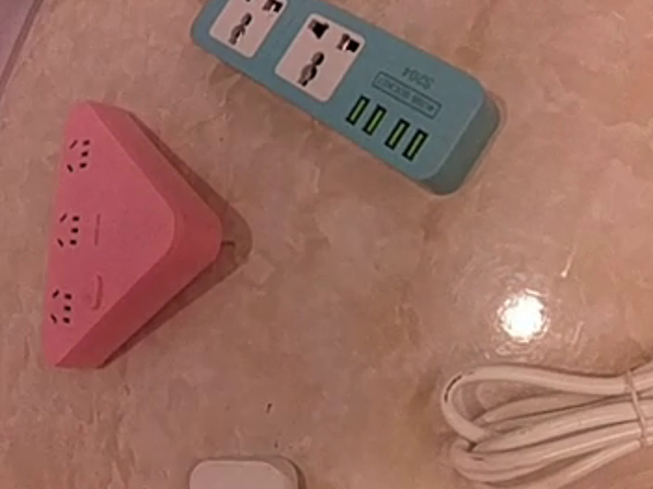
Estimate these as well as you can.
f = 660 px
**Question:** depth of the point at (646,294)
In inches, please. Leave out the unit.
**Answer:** 10

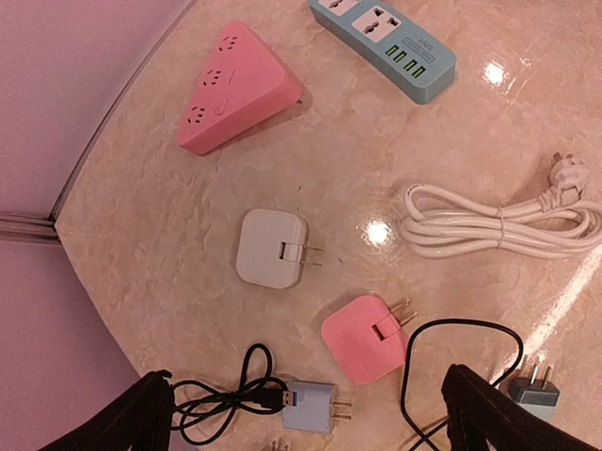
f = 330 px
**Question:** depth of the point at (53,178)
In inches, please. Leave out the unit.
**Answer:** 17

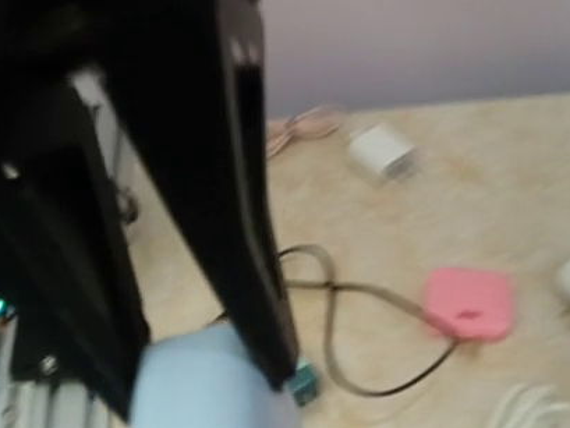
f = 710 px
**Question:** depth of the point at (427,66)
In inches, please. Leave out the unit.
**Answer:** 28

